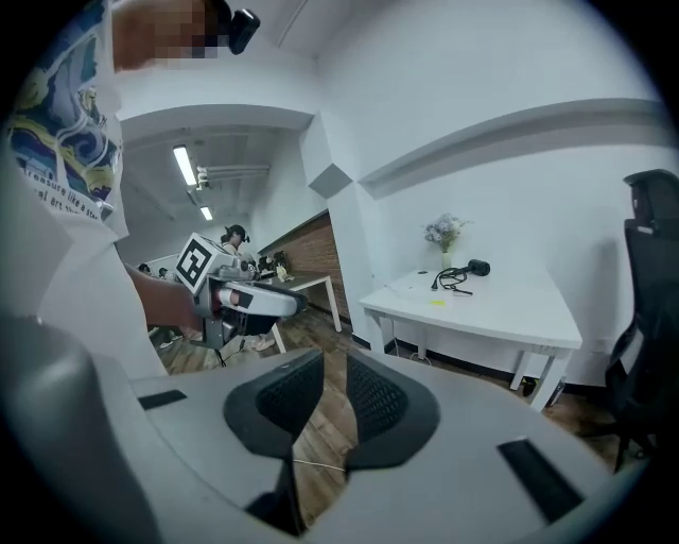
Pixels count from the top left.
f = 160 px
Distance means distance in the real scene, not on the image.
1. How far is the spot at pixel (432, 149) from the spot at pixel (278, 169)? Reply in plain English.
The distance from the spot at pixel (432, 149) to the spot at pixel (278, 169) is 2.81 metres.
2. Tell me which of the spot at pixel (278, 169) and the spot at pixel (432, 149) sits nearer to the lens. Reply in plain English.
Looking at the spot at pixel (278, 169) and the spot at pixel (432, 149), the camera sits closer to the spot at pixel (432, 149).
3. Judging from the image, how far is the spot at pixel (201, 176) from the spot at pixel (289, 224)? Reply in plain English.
The spot at pixel (201, 176) and the spot at pixel (289, 224) sit about 2.18 metres from each other.
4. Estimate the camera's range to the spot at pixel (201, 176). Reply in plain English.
Along the camera's viewing axis, the spot at pixel (201, 176) is 2.34 metres out.
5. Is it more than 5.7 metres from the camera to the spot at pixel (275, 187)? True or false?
False.
